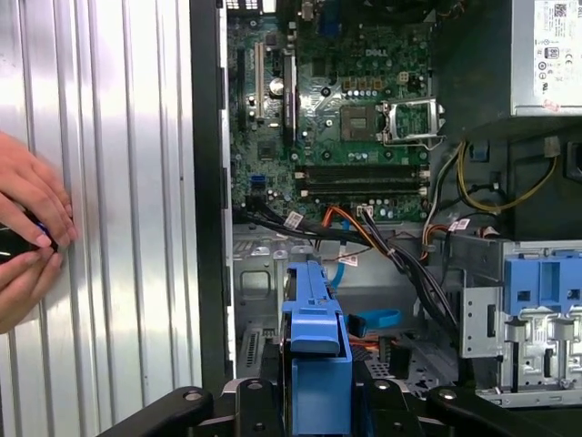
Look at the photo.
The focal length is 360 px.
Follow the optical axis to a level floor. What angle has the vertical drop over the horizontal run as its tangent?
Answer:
87°
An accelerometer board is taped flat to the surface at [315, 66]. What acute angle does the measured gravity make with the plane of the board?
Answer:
88°
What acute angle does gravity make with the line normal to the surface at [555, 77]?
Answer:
1°
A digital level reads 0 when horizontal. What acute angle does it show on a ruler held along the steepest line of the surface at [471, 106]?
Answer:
89°
